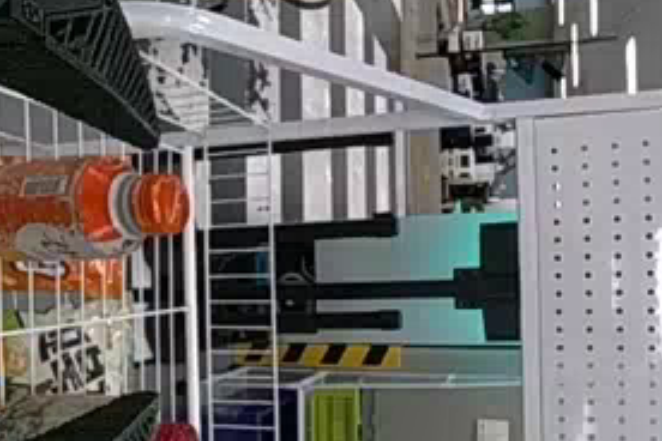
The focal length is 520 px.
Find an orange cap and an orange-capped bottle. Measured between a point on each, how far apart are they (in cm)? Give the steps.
Orange cap: at (161, 207), depth ≈ 30.8 cm
Orange-capped bottle: at (61, 209), depth ≈ 29.9 cm
Difference across the image ≈ 5.6 cm
Depth difference = 30.8 - 29.9 = 0.9 cm
Total distance = sqrt(difference across the image^2 + depth difference^2) = sqrt(5.6^2 + 0.9^2) = 5.7 cm
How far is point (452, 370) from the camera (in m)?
2.12
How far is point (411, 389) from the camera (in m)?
2.13
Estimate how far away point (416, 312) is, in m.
2.19
